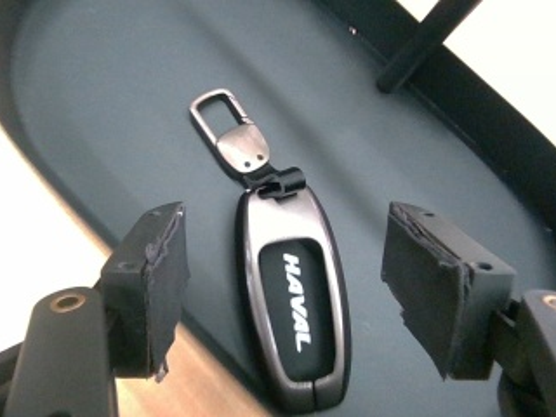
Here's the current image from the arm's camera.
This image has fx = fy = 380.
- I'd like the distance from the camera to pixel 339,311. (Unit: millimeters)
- Maybe 147 millimeters.
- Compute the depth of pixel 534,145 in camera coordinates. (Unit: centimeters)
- Around 17.5 centimeters.
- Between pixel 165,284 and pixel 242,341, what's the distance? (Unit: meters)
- Close to 0.083 meters.
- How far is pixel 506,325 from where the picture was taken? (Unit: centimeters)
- 6.8 centimeters.
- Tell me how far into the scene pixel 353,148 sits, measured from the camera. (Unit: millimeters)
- About 178 millimeters.
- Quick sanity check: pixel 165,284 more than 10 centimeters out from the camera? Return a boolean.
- False
